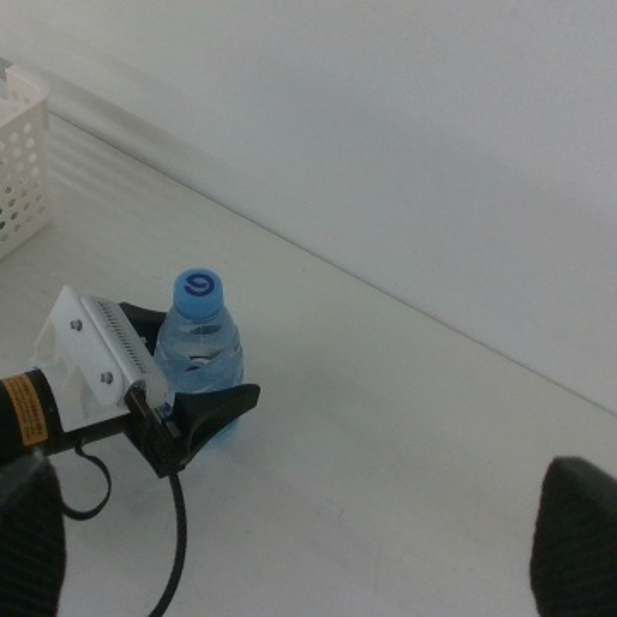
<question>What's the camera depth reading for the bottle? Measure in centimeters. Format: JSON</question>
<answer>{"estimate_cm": 51.2}</answer>
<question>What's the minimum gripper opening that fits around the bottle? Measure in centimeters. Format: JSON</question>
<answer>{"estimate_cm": 5.4}</answer>
